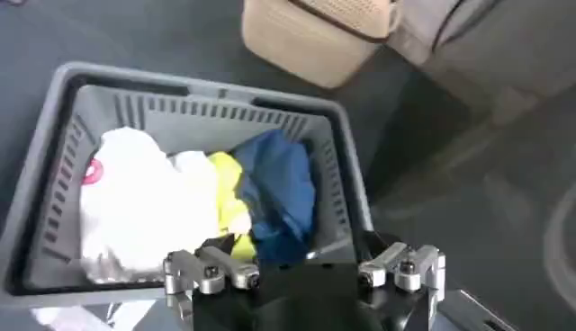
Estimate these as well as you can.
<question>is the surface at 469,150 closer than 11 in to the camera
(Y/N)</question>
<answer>N</answer>
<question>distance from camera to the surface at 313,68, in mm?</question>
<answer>714 mm</answer>
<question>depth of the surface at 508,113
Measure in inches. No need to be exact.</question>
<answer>15 in</answer>
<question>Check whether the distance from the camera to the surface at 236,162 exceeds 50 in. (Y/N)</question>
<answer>N</answer>
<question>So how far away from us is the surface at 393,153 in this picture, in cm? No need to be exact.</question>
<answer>71 cm</answer>
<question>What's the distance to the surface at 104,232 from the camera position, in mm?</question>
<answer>418 mm</answer>
